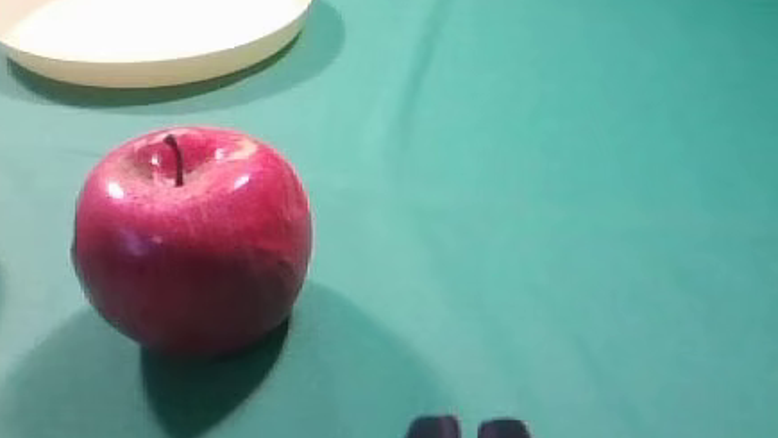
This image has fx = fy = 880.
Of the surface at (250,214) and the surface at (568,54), the surface at (250,214) is higher.
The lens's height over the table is 23.1 cm.
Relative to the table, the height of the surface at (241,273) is 4.8 cm.
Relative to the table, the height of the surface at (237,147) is 6.7 cm.
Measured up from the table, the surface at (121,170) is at 6.8 cm.
